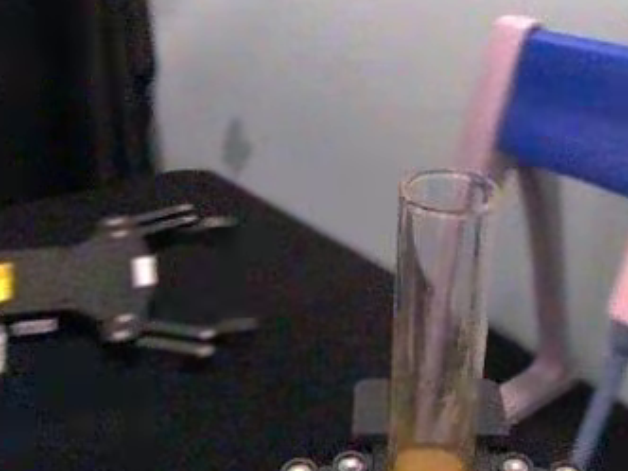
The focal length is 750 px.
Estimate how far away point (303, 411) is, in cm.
50.7
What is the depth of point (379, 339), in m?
0.594
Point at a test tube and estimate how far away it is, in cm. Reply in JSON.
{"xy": [428, 224], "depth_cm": 11.7}
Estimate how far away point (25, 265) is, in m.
0.392
